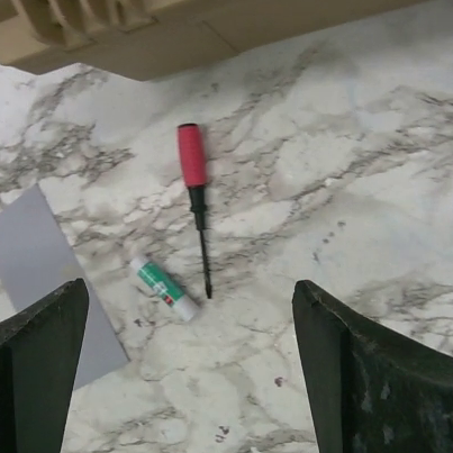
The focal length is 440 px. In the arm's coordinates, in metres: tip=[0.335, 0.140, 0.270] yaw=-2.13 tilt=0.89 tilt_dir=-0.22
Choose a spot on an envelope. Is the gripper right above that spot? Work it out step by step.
Envelope: pixel (35, 248)
Going straight down, the gripper lands at: (311, 242)
Gap right in the image ≈ -0.307 m
Gap up in the image ≈ -0.011 m
Image right, in the arm's axes = (cos(yaw), sin(yaw)) = (cos(-2.13), sin(-2.13)) = (-0.531, -0.848)
Image up, in the arm's axes = (-sin(yaw), cos(yaw)) = (0.848, -0.531)
Move = gap right × image right + gap up × image up = -0.307 × (-0.531, -0.848) + (-0.011) × (0.848, -0.531) = (0.154, 0.266) m
New position = tip + move = (0.335, 0.140) + (0.154, 0.266) = (0.489, 0.406) m
Distance to move = √(0.154² + 0.266²) = 0.307 m
Lined up (within 0.02 m)? 0.307 ≥ 0.02, so no
